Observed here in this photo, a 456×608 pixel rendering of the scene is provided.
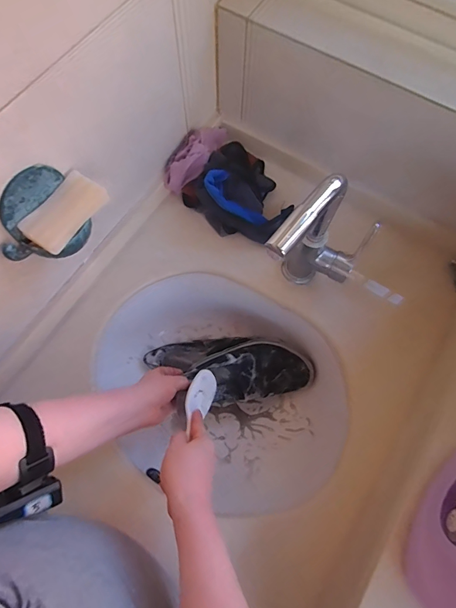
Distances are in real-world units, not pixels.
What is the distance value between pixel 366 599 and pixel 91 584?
0.933ft

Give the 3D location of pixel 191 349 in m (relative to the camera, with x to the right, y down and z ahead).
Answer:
(-0.072, 0.091, 0.734)

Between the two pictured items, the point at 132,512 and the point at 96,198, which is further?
the point at 132,512

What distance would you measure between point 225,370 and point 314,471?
8.86 inches

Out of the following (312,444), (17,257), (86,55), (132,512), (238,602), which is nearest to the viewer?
(238,602)

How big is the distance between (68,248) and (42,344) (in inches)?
8.61

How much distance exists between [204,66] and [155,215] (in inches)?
9.84

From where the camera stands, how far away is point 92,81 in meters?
0.421

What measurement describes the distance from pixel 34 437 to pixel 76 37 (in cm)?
41.8

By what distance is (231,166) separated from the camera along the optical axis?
622 mm

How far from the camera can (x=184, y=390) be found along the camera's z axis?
22.48 inches

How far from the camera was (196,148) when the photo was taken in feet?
2.042

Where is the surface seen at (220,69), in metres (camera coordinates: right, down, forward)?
(-0.013, -0.394, 0.626)

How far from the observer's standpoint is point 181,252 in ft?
2.161

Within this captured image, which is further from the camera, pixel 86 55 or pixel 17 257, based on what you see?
pixel 17 257

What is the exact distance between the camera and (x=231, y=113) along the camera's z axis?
2.247ft

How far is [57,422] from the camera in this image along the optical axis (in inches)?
16.46

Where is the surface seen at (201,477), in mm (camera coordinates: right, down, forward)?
(-30, 192, 412)

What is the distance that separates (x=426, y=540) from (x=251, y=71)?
2.217 feet

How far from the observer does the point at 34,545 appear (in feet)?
1.202

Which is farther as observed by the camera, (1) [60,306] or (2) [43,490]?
(1) [60,306]

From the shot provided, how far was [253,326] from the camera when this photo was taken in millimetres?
761

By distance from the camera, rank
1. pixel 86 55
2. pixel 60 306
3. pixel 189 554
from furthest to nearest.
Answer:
pixel 60 306 > pixel 86 55 > pixel 189 554
